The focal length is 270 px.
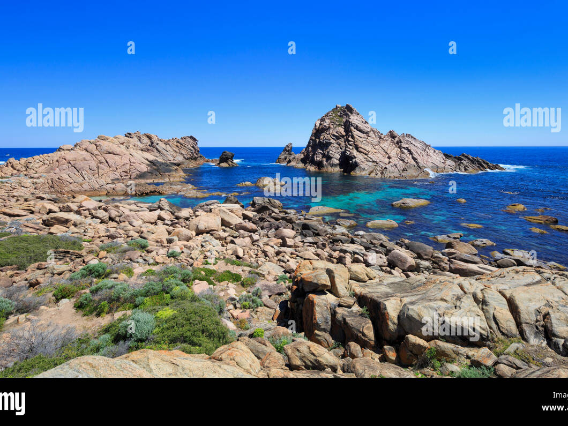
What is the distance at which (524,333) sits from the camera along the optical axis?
7.60 metres

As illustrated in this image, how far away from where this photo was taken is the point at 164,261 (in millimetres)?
16107

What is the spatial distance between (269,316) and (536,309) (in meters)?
9.70

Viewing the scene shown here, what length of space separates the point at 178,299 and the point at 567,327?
43.3 feet

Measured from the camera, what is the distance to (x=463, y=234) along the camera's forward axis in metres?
26.7

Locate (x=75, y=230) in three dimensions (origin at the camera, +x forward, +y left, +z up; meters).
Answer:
(21.26, 16.09, -1.38)

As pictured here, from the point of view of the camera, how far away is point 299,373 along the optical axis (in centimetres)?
681

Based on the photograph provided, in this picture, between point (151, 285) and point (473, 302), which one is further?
point (151, 285)

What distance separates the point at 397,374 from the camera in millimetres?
6945

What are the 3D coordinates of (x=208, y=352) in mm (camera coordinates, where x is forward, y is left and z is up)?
(8119, 2251, -4211)

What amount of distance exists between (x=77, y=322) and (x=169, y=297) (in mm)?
3129

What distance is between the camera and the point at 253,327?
11.1 metres

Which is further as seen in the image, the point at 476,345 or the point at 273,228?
the point at 273,228

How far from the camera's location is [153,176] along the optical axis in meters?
62.3

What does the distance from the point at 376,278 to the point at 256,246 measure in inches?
411

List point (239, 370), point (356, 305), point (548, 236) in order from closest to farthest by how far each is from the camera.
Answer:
1. point (239, 370)
2. point (356, 305)
3. point (548, 236)

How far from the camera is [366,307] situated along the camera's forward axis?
9.96 metres

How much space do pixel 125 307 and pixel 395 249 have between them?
1890 cm

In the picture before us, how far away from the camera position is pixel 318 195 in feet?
161

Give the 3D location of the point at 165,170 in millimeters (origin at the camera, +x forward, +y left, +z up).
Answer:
(67277, 29176, 10483)

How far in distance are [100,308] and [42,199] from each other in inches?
1374
